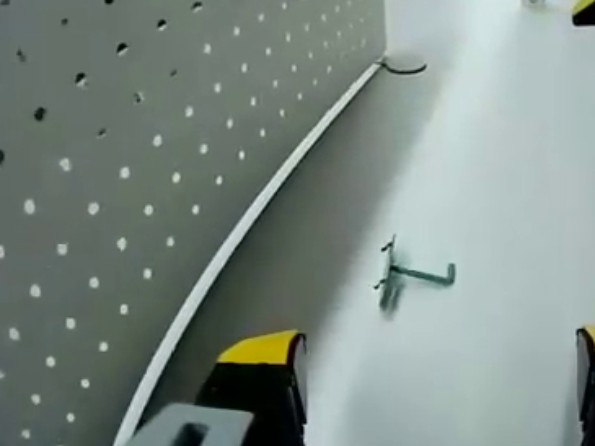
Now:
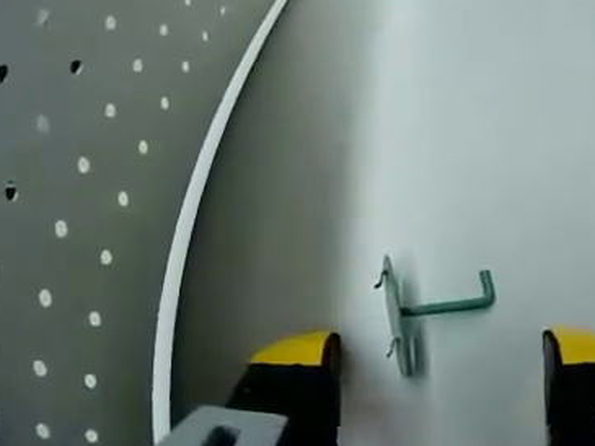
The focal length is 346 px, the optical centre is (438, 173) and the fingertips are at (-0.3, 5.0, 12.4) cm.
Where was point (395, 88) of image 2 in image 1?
[431, 154]
